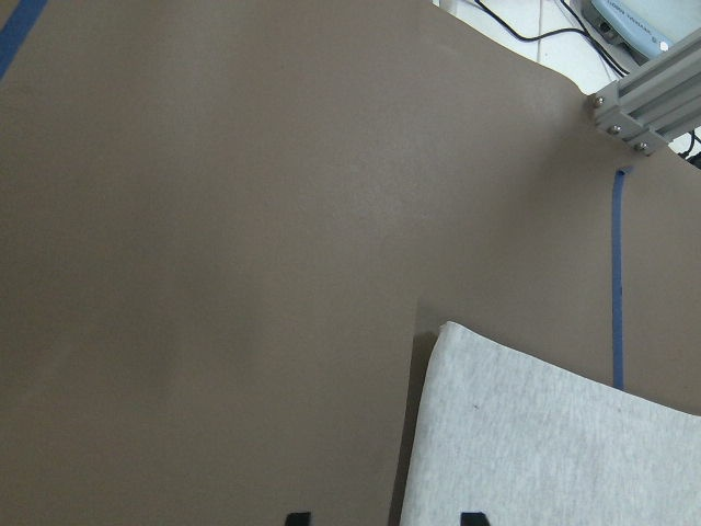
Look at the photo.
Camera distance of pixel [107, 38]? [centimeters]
Its depth is about 25.5 centimeters.

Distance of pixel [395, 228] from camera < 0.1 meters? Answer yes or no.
no

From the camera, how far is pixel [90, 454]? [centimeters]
20.3 centimeters or so.

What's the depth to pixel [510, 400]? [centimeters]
Somewhere near 30.1 centimeters.

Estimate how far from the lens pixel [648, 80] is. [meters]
Its depth is about 0.370 meters.

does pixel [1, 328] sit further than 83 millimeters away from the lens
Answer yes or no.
yes

